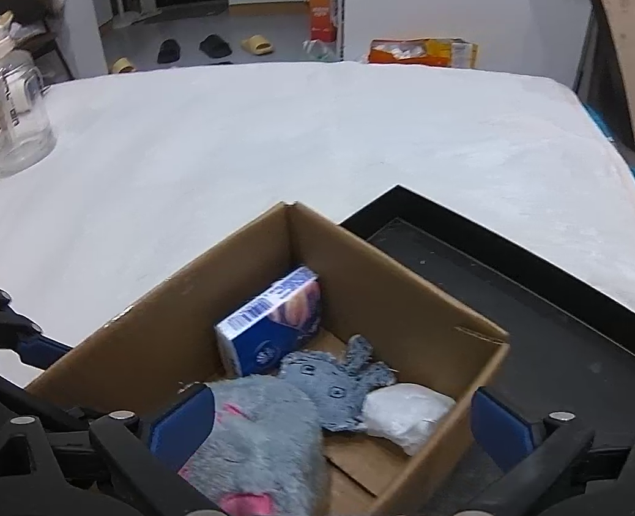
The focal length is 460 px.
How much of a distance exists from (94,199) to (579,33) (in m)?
1.686

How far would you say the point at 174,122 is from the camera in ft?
1.944

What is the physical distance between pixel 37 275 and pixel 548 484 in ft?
1.487

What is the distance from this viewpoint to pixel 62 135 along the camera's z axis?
60.9 cm

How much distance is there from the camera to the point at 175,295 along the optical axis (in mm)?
233

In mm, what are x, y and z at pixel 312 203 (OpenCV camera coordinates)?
(-5, -53, 439)

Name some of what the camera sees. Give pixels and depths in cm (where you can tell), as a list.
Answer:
- plush (262,428): 19.9 cm
- clear water jug (10,122)
- black tray (604,342): 30.2 cm

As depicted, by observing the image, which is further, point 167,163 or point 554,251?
point 167,163

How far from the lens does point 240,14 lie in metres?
2.441

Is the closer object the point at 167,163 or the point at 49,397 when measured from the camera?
the point at 49,397

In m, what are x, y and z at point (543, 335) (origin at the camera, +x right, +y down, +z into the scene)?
(0.173, 0.058, 0.314)

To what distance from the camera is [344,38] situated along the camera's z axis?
4.943 feet

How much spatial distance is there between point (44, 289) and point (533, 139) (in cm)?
58.5

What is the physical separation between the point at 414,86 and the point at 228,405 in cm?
57.4

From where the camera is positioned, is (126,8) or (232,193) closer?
(232,193)

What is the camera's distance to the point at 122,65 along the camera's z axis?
1.855 metres

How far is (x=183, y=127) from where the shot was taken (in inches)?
22.86

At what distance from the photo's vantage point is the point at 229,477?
0.581ft
